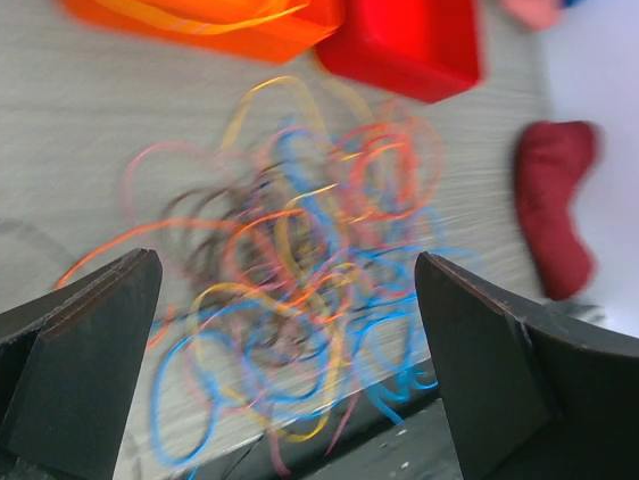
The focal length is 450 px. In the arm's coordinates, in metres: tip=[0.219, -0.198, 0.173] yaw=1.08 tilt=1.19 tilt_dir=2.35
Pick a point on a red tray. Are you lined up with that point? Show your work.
Red tray: at (405, 41)
Spot straight below the gripper: (131, 283)
Offset right in the image ≈ 0.264 m
Offset up in the image ≈ 0.264 m
Image right, in the arm's axes = (cos(yaw), sin(yaw)) = (cos(1.08), sin(1.08)) = (0.471, 0.882)
Image up, in the arm's axes = (-sin(yaw), cos(yaw)) = (-0.882, 0.471)
Move = offset right * image right + offset up * image up = 0.264 * (0.471, 0.882) + 0.264 * (-0.882, 0.471) = (-0.109, 0.357) m
Target = tip + move = (0.219, -0.198) + (-0.109, 0.357) = (0.110, 0.159) m
Length of the move = sqrt((-0.109)^2 + 0.357^2) = 0.373 m
Lined up (within 0.02 m)? 0.373 >= 0.02, so no
